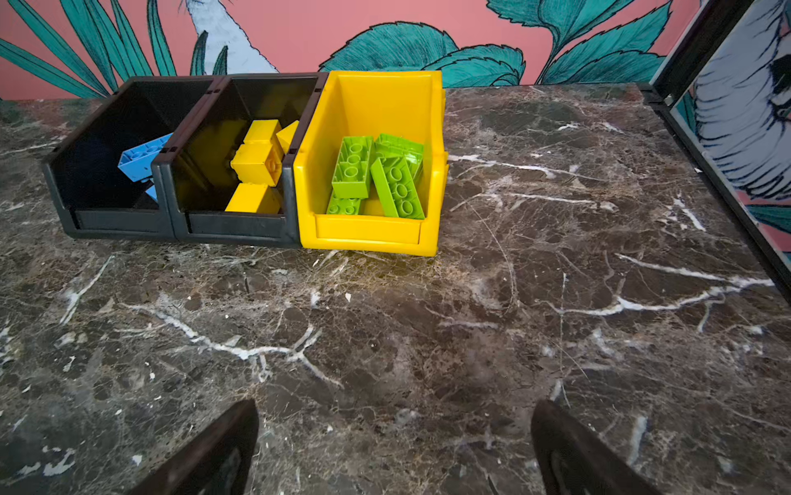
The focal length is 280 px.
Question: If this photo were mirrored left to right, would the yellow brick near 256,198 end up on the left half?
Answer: No

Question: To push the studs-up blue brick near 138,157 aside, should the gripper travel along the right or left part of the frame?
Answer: Left

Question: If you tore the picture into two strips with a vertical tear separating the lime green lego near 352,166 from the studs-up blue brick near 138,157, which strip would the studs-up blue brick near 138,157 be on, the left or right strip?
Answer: Left

